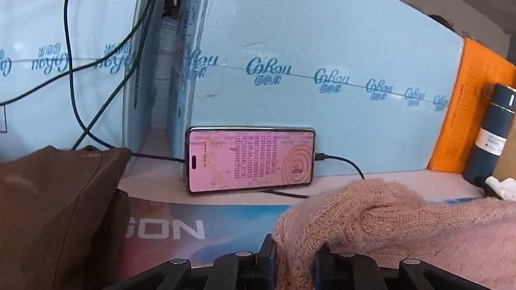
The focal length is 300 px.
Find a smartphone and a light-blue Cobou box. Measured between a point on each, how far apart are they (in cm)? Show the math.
Smartphone: at (250, 158), depth ≈ 33.2 cm
Light-blue Cobou box: at (317, 68), depth ≈ 33.9 cm
Difference across the image ≈ 13.0 cm
Depth difference = 33.9 - 33.2 = 0.7 cm
Total distance = √(difference across the image² + depth difference²) = √(13.0² + 0.7²) = 13.0 cm
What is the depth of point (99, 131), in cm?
26.4
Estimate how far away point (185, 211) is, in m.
0.27
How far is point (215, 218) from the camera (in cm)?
27.5
